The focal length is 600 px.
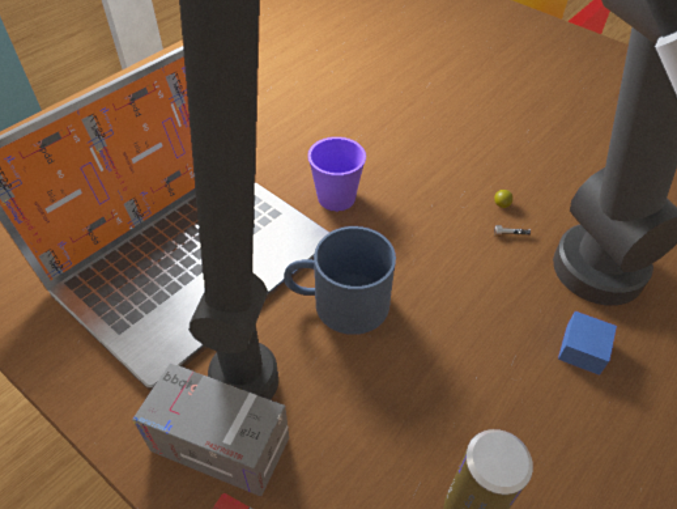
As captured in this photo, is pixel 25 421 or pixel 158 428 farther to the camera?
pixel 25 421

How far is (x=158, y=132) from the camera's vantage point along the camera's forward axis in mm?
766

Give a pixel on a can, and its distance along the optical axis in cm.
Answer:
(486,483), 45.9 cm

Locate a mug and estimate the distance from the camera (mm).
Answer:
[349, 267], 749 mm

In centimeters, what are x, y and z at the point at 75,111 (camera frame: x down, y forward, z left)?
(-15.9, 68.1, 29.5)

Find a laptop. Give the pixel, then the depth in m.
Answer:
(123, 215), 0.768 m

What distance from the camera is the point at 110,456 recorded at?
60.7cm

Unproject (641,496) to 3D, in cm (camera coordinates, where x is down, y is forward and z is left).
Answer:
(24.1, 58.3, -30.2)

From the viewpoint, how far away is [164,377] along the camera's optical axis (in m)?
0.582

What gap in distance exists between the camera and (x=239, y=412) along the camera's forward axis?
559 millimetres

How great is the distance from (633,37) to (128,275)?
598mm

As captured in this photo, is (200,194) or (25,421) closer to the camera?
(200,194)

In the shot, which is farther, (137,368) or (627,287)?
(627,287)

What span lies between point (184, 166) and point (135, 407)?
1.078ft

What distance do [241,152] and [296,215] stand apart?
16.90 inches

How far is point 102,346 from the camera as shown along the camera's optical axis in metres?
0.691

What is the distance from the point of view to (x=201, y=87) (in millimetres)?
346

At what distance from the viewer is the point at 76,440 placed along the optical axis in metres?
0.618

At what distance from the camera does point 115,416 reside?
635 mm

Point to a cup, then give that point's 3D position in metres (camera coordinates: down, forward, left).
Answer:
(336,160), at (-0.132, 0.842, 0.003)

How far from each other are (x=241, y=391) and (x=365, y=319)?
177 millimetres
